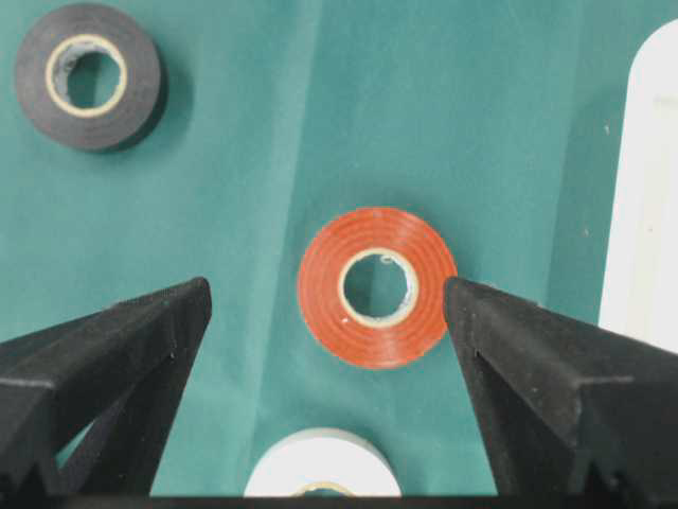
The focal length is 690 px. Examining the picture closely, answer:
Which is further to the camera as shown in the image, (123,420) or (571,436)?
(123,420)

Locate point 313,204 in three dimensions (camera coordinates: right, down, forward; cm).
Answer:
(-1.1, -2.8, 32.4)

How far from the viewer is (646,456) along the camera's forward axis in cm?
7.8

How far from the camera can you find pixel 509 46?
321 millimetres

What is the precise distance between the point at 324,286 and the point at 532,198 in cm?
10.8

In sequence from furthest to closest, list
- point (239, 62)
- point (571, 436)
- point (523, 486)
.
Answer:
point (239, 62)
point (523, 486)
point (571, 436)

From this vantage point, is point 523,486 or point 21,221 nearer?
point 523,486

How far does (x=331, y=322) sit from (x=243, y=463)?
84mm

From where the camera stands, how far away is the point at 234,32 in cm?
31.8

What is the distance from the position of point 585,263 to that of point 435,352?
0.272 feet

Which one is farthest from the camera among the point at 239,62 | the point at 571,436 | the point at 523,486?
the point at 239,62

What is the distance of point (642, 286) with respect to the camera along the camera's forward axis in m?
0.330

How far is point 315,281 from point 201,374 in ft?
0.240

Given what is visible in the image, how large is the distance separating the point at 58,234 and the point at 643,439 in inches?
11.73

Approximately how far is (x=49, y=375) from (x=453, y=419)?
26.7 cm

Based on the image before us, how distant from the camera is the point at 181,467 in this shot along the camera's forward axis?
33.1cm

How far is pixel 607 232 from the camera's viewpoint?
327 mm

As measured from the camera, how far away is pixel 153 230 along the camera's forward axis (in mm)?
324

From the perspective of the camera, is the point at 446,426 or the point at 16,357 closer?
the point at 16,357

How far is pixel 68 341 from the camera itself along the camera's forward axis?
10.4 centimetres

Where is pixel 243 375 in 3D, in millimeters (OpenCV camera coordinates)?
(-44, 53, 329)

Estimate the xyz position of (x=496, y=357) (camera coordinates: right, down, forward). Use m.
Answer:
(0.027, 0.016, 0.116)

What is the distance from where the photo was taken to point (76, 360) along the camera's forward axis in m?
0.096
